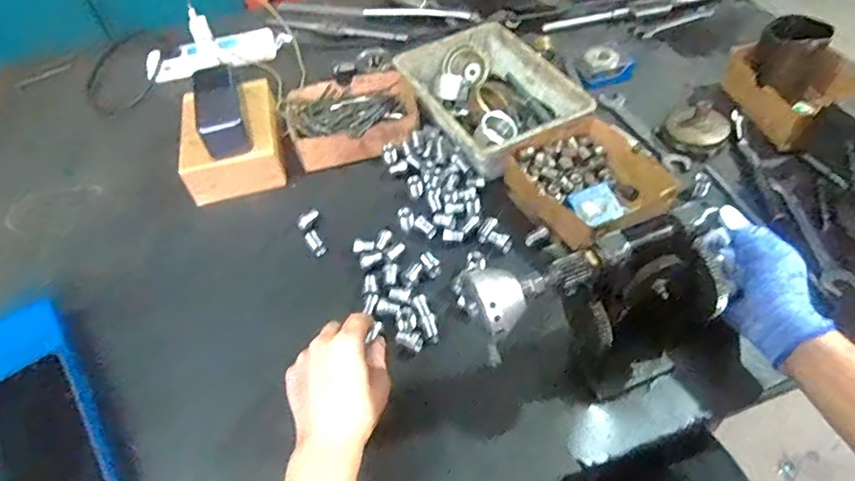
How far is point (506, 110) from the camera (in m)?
0.70
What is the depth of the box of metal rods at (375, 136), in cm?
74.5
